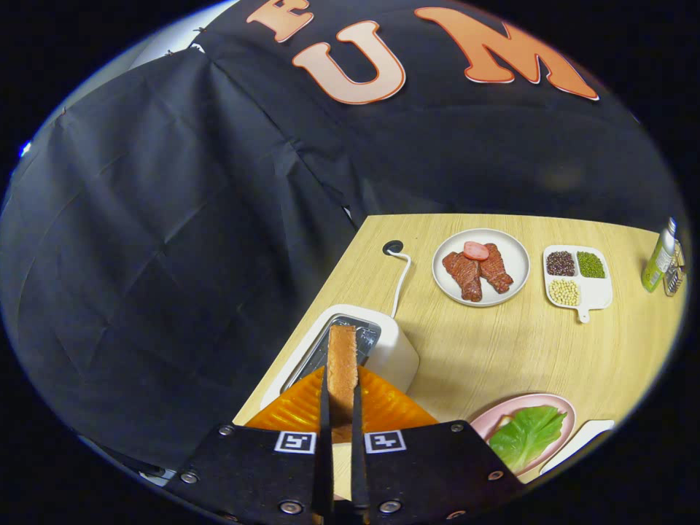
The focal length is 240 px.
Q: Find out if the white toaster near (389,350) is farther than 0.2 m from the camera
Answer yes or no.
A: Yes
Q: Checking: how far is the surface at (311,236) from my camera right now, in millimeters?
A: 1024 mm
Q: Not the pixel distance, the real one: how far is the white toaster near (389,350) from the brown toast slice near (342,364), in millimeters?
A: 135 mm
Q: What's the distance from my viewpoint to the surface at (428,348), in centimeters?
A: 37.5 cm
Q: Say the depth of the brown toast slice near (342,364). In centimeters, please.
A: 12.2 cm
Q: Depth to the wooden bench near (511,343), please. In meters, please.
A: 0.306 m
